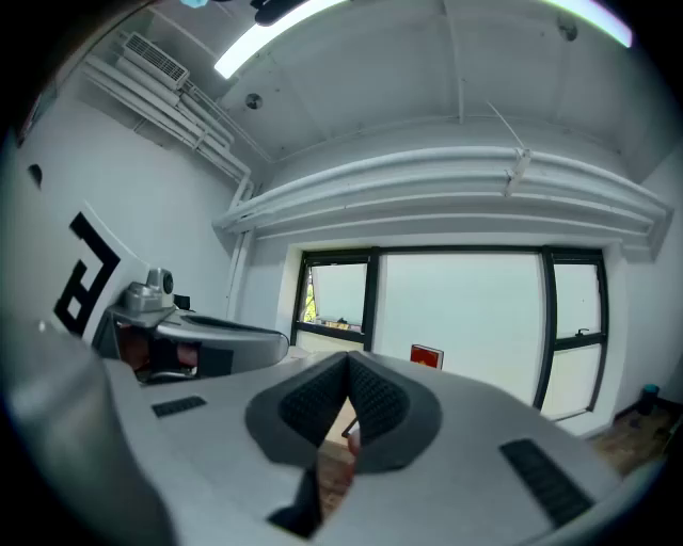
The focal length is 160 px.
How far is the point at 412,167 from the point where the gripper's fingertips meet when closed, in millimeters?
1033

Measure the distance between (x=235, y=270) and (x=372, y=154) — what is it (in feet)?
6.89

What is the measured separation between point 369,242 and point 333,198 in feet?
1.73

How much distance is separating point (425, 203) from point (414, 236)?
0.28 meters

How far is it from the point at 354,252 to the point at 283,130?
6.377ft

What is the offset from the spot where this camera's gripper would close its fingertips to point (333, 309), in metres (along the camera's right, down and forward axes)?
(-0.158, 0.414, 1.792)

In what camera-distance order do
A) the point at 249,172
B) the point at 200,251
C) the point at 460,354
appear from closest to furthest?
1. the point at 460,354
2. the point at 200,251
3. the point at 249,172

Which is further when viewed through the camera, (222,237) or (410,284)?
(222,237)

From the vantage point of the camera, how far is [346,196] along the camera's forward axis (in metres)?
1.14

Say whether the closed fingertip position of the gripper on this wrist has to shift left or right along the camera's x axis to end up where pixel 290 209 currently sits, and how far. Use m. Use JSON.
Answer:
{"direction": "left", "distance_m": 0.513}

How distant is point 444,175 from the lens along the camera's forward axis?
0.84 meters

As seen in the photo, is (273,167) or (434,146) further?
(273,167)

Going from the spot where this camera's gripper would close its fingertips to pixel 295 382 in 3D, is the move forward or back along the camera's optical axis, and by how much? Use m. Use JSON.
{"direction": "back", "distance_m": 0.045}

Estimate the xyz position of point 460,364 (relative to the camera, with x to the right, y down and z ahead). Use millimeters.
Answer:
(964, 794, 1089)

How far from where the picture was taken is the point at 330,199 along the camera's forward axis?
1197 millimetres

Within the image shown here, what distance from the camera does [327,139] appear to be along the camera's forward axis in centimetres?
176.9

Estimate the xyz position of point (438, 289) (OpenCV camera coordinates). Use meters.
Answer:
(0.816, 0.166, 1.329)

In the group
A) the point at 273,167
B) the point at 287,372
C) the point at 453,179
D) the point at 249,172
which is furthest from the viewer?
the point at 273,167

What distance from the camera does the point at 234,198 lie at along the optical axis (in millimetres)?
1642

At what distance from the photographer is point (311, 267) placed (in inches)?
76.03

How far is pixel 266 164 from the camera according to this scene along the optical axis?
2155 mm

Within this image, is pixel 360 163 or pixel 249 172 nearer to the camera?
pixel 360 163

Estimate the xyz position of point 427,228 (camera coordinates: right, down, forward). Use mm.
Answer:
(627, -332, 1161)

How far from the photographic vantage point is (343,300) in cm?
182.5

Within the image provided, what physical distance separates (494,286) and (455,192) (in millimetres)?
895

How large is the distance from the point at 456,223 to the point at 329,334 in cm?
154.0

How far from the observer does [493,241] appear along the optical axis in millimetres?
1070
